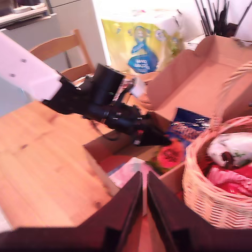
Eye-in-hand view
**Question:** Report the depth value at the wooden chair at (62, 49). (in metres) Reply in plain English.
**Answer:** From the lens, the wooden chair at (62, 49) is about 1.090 metres away.

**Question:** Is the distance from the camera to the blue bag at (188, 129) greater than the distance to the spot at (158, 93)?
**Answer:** No.

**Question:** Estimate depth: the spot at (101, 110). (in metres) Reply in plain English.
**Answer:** Measured from the camera, the spot at (101, 110) is 0.467 metres away.

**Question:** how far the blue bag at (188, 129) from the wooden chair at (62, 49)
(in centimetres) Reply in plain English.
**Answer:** The estimated distance from the wooden chair at (62, 49) to the blue bag at (188, 129) is 79.4 centimetres.

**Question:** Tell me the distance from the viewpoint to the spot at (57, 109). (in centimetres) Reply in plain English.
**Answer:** The spot at (57, 109) appears at a camera distance of 44.5 centimetres.

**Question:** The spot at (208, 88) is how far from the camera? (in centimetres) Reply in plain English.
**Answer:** The range from the camera to the spot at (208, 88) is 57.1 centimetres.

